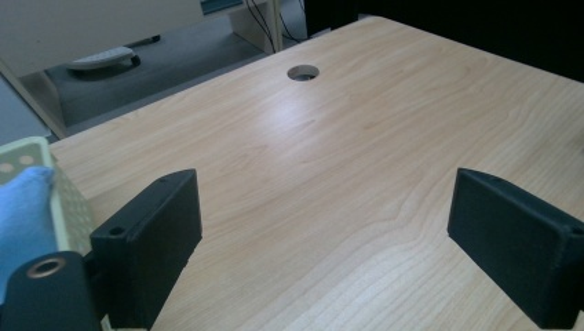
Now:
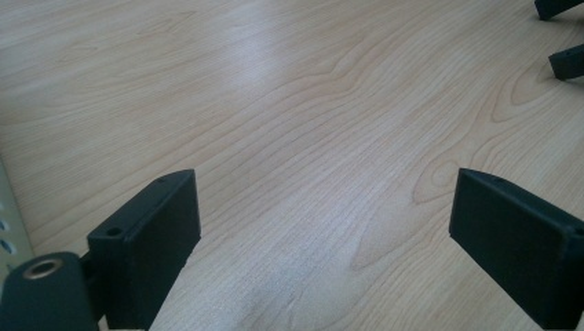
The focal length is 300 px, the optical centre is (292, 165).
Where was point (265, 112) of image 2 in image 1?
[341, 264]
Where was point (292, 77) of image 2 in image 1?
[362, 224]
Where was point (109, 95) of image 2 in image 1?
[202, 241]
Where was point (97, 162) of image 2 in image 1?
[198, 317]
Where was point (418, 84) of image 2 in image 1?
hidden
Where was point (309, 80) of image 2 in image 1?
[377, 227]
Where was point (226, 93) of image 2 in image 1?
[304, 241]
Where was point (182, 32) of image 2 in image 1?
[258, 169]
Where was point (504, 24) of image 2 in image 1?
[558, 157]
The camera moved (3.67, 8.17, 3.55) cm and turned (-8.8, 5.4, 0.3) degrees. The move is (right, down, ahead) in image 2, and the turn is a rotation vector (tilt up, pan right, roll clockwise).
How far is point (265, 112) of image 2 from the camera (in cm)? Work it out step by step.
In image 1: (341, 264)
Lens distortion: small
Corrected for the turn = (341, 264) rotated by (8.8, -5.4, -0.3) degrees = (311, 214)
Disparity in y = 214 - 112 = 102 px
Pixels from centre = 214 - 165 = 49 px
Depth = (focal length * move down - pixels from centre * move ahead) / disparity = (300 * 8.17 - 49 * 3.55) / 102 = (2451 - 173.95) / 102 = 2277.05 / 102 = 22.3 cm
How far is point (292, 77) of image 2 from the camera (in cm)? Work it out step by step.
In image 1: (362, 224)
Lens distortion: small
Corrected for the turn = (362, 224) rotated by (8.8, -5.4, -0.3) degrees = (332, 176)
Disparity in y = 176 - 77 = 99 px
Pixels from centre = 176 - 165 = 11 px
Depth = (focal length * move down - pixels from centre * move ahead) / disparity = (300 * 8.17 - 11 * 3.55) / 99 = (2451 - 39.05) / 99 = 2411.95 / 99 = 24.4 cm
